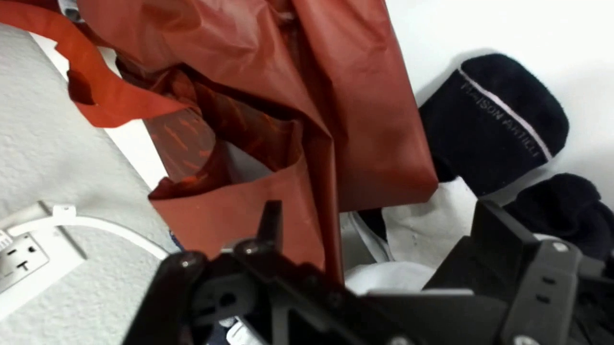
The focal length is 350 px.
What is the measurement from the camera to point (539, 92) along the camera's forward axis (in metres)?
0.220

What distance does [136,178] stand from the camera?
42.1cm

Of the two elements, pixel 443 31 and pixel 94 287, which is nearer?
pixel 443 31

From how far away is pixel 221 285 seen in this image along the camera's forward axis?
11.2 centimetres

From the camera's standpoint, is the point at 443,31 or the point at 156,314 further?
the point at 443,31

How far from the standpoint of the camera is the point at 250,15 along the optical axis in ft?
0.669

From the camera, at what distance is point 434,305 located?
0.092 metres

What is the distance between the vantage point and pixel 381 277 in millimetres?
267

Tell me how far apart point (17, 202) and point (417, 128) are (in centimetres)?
34.5

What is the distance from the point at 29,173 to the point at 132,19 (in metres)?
0.209

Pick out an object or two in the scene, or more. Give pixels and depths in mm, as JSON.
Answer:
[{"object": "dark red bag", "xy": [373, 120], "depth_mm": 216}]

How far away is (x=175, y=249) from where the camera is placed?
1.373ft

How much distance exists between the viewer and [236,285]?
113 millimetres

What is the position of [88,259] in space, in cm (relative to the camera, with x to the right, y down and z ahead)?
(-21.2, 8.3, 33.7)

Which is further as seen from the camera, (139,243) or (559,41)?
(139,243)

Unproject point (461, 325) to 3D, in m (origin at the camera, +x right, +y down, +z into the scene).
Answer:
(0.037, 0.037, 0.085)

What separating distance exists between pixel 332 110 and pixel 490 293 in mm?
133

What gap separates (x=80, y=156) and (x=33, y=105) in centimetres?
6.6
